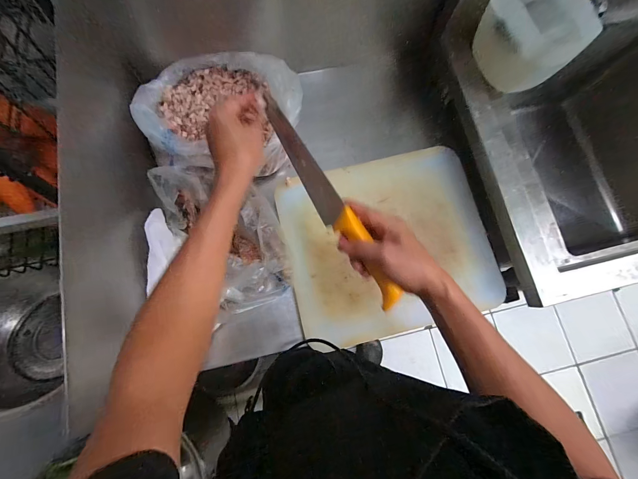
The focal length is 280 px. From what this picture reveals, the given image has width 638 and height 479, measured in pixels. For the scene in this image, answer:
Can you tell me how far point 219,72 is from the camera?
0.592 metres

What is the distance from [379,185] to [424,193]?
8.9 cm

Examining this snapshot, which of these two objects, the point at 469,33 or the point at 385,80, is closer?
the point at 469,33

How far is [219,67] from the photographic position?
1.938ft

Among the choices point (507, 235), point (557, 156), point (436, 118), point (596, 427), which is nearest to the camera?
point (507, 235)

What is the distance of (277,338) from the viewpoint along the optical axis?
0.528 meters

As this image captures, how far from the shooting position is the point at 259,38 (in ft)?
2.210

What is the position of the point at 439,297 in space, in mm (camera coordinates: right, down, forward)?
(138, 66, 323)

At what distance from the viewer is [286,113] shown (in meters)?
0.491

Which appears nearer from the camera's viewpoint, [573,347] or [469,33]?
[469,33]

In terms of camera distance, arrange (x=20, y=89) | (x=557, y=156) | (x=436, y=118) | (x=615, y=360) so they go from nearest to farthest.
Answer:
1. (x=20, y=89)
2. (x=436, y=118)
3. (x=557, y=156)
4. (x=615, y=360)

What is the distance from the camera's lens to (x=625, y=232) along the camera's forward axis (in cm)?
81.1

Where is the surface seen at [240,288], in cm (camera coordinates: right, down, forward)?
(-13.3, 8.4, 48.0)

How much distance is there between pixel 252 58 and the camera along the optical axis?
57.2cm

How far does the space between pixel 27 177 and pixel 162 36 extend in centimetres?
51.2

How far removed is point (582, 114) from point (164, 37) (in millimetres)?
1090

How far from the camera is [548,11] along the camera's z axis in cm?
51.6

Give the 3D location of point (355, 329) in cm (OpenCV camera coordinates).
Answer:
(6.8, 16.7, 52.6)

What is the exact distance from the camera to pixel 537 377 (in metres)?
0.305

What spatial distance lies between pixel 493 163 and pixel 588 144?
1.789 ft

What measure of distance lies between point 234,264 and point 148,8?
0.583m

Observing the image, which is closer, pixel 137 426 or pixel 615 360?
pixel 137 426

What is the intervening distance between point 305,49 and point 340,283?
0.557 metres
